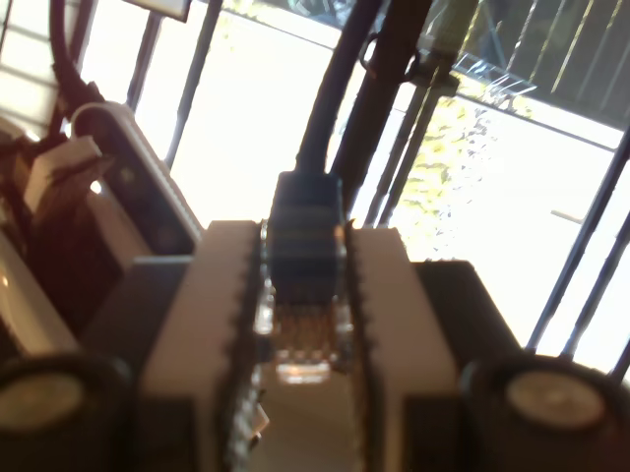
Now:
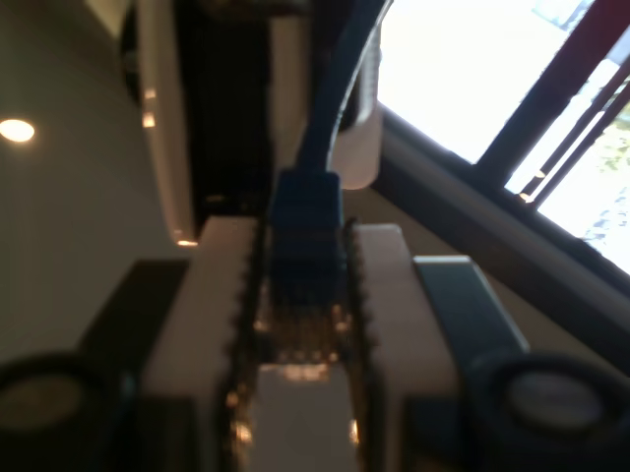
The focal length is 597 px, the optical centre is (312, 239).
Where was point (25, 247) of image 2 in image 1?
out of view
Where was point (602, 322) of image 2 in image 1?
hidden
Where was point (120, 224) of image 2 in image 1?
out of view
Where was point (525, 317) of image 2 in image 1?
hidden
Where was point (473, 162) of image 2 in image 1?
hidden
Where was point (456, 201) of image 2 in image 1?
hidden
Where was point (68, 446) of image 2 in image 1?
on the gripper
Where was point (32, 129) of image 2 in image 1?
out of view
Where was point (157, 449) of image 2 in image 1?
on the gripper
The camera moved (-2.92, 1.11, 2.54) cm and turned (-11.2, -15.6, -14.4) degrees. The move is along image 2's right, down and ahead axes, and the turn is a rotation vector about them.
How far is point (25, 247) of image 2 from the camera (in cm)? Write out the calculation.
Same point in image 1: out of view, so can't triangulate
Estimated depth ≈ 259.7 cm
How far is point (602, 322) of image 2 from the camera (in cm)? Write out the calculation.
Same point in image 1: hidden, so can't triangulate
Estimated depth ≈ 303.7 cm
